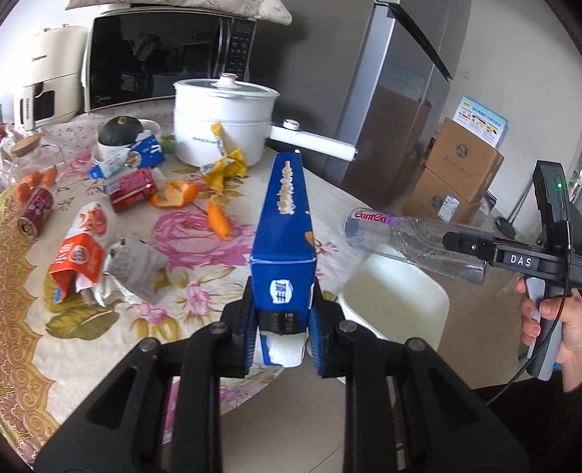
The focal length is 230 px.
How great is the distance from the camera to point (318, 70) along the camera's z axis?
1.815ft

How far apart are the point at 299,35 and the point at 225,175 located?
1.831 feet

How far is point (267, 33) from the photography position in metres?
0.614

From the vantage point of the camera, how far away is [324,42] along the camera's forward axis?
0.490m

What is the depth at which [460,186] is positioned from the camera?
859 millimetres

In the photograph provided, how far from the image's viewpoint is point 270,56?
2.140 ft

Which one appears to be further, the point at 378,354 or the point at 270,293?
the point at 270,293

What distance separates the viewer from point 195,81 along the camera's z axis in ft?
1.352

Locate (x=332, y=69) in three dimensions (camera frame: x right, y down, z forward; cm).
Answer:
(12.4, -46.8, 51.9)

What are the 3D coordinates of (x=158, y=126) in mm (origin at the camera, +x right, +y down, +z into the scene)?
(-290, -239, 402)

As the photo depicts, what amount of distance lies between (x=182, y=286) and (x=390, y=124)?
719 millimetres

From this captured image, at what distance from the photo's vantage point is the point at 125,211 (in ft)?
1.012

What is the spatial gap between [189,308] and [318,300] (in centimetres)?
19.1

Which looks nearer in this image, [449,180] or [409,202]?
[449,180]

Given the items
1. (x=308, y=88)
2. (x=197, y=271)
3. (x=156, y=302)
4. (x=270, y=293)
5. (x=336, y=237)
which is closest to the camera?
(x=270, y=293)

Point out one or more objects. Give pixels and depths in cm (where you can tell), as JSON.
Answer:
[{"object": "red can", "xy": [32, 214]}, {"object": "orange-white wrapper", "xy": [80, 253]}, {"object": "white pot", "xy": [224, 117], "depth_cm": 36.9}, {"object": "red packet", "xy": [131, 189], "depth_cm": 29.3}, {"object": "microwave", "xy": [164, 57], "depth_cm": 36.6}, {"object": "floral tablecloth", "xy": [201, 260], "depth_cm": 28.6}]

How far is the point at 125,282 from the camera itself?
188 mm

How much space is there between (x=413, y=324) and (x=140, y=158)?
0.688m
